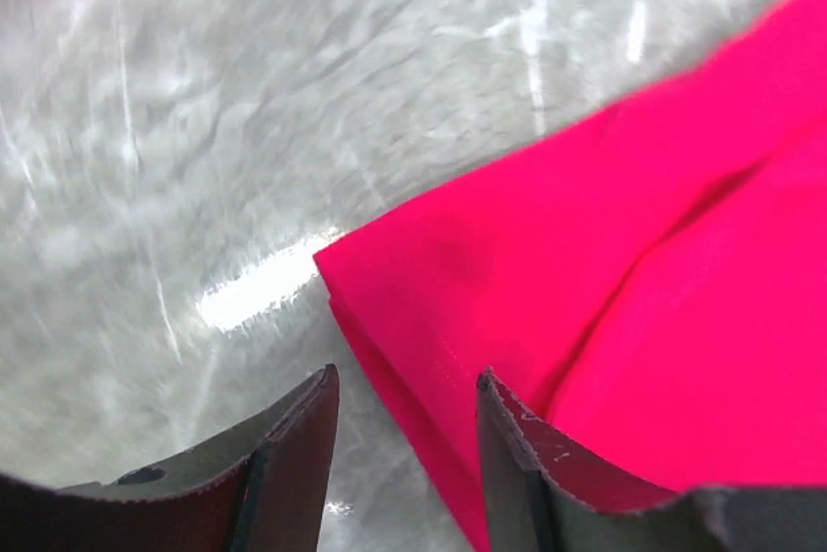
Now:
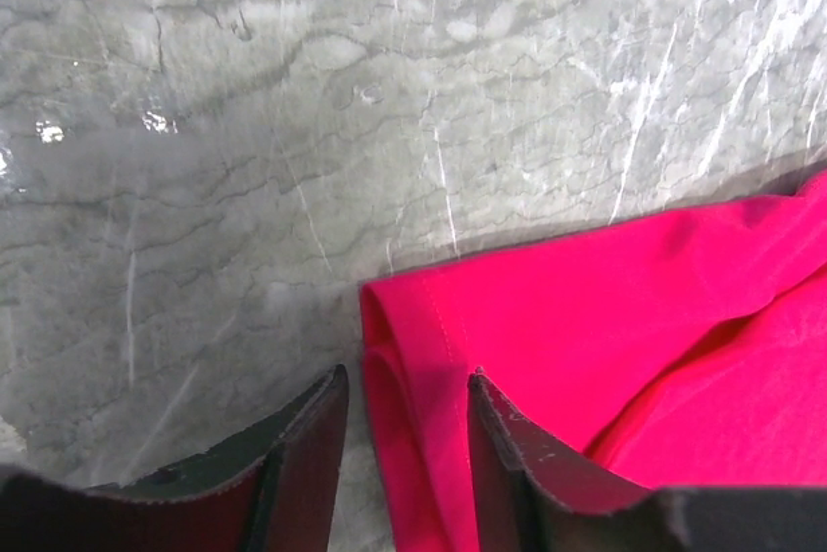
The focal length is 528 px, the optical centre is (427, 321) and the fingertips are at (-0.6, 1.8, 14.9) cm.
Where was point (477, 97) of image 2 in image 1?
[360, 94]
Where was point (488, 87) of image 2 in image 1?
[368, 83]
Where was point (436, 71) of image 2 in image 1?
[321, 90]
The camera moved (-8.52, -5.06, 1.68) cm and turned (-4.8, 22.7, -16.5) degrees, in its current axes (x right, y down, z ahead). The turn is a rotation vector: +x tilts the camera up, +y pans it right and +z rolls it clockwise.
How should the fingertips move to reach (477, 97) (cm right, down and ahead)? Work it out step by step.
In image 1: (360, 94)
Lens distortion: small
Without the rotation = (360, 94) rotated by (4.8, -22.7, 16.5) degrees = (209, -35)
Parallax in x = 209 - 477 = -268 px
Pixels from centre = 209 - 427 = -218 px
Depth = (focal length * move right - pixels from centre * move ahead) / parallax = (528 * (-8.52) - (-218) * 1.68) / (-268) = (-4498.56 - (-366.24)) / (-268) = -4132.32 / (-268) = 15.4 cm
Right of the camera = (x - centre x) * depth / focal length = (477 - 427) * 15.4 / 528 = 1.5 cm
Down from the camera = (y - centre y) * depth / focal length = (97 - 321) * 15.4 / 528 = -6.5 cm
Offset = (right, down, depth) - fingertips = (1.5, -6.5, 15.4) - (-0.6, 1.8, 14.9) = (2.1, -8.3, 0.5) cm
Would the fingertips close on that exact spot? no
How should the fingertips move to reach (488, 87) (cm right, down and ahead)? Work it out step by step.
In image 1: (368, 83)
Lens distortion: small
Without the rotation = (368, 83) rotated by (4.8, -22.7, 16.5) degrees = (222, -43)
Parallax in x = 222 - 488 = -266 px
Pixels from centre = 222 - 427 = -205 px
Depth = (focal length * move right - pixels from centre * move ahead) / parallax = (528 * (-8.52) - (-205) * 1.68) / (-266) = (-4498.56 - (-344.4)) / (-266) = -4154.16 / (-266) = 15.6 cm
Right of the camera = (x - centre x) * depth / focal length = (488 - 427) * 15.6 / 528 = 1.8 cm
Down from the camera = (y - centre y) * depth / focal length = (87 - 321) * 15.6 / 528 = -6.9 cm
Offset = (right, down, depth) - fingertips = (1.8, -6.9, 15.6) - (-0.6, 1.8, 14.9) = (2.4, -8.7, 0.7) cm
Would the fingertips close on that exact spot? no
